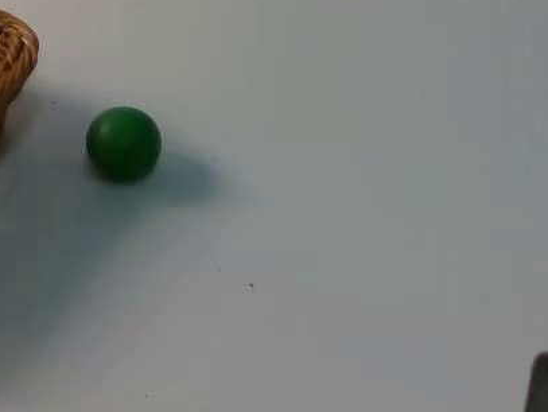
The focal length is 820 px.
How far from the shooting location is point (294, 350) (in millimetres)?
437

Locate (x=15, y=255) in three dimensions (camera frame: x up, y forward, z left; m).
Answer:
(-0.028, 0.464, 0.145)

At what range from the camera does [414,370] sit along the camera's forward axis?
43.4cm

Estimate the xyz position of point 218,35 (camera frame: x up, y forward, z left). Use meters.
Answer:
(0.125, 0.600, 0.041)

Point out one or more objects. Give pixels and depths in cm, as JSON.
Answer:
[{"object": "ball", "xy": [124, 142], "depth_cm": 47.9}]

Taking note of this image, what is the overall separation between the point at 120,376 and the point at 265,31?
0.295 m

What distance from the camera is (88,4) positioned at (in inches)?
24.10

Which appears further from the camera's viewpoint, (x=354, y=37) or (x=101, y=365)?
(x=354, y=37)

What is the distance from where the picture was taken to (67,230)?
47.7cm

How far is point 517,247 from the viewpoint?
49.2cm

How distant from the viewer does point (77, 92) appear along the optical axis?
0.551 metres

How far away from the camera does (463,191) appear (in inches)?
20.36

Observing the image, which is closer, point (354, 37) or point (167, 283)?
point (167, 283)

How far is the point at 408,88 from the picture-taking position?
1.893ft

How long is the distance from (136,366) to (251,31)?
284mm

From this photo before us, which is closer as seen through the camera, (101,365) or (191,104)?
(101,365)

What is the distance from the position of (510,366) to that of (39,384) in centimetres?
24.4

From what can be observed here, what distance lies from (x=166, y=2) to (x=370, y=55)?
161 millimetres
